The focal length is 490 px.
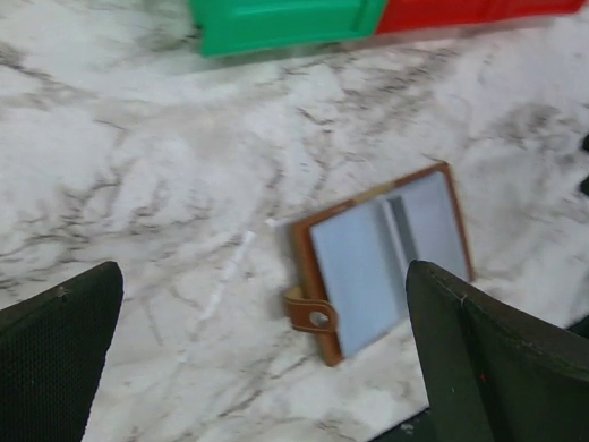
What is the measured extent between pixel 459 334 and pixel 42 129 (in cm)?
23.7

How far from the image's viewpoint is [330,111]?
34.5cm

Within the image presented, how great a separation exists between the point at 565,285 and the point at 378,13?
336 mm

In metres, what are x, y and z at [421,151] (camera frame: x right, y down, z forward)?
(0.100, -0.055, 0.387)

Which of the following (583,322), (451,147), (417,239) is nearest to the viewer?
(417,239)

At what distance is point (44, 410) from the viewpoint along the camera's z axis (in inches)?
3.92

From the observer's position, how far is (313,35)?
0.302 metres

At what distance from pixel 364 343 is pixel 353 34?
211 millimetres

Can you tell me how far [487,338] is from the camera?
0.093 meters

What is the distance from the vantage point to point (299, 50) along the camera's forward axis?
0.331 meters

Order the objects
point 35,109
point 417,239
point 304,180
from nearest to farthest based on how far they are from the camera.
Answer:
point 35,109
point 304,180
point 417,239

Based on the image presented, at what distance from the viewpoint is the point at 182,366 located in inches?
11.71

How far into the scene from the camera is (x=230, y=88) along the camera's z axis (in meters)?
0.308

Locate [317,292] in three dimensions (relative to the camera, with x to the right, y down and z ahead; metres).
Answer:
(0.015, 0.047, 0.326)

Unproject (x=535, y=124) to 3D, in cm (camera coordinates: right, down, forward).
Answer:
(22.4, -9.0, 45.6)

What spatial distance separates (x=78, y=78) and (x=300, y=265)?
17.4cm

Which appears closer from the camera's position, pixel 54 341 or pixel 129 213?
pixel 54 341

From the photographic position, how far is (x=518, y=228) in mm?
447

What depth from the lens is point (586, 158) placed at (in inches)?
19.51

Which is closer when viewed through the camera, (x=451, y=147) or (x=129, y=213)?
(x=129, y=213)

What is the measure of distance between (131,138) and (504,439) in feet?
0.812

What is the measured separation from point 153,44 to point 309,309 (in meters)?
0.184

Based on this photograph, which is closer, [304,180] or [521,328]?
[521,328]
